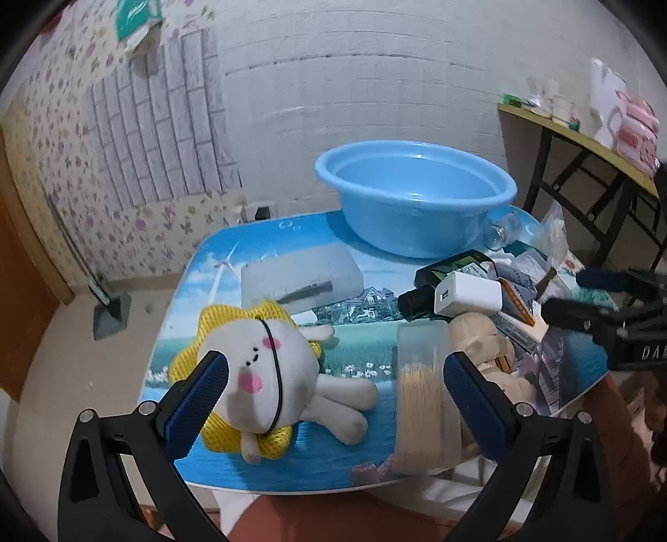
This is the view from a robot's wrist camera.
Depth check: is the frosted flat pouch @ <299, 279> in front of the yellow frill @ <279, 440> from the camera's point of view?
Nope

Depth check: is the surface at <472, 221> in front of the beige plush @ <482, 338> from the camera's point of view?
Nope

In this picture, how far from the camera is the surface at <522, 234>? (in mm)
324 mm

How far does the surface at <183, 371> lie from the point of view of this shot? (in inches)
5.7 in

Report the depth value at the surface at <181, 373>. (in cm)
14.4 cm

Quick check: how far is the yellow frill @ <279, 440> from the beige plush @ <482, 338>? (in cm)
14.9 cm

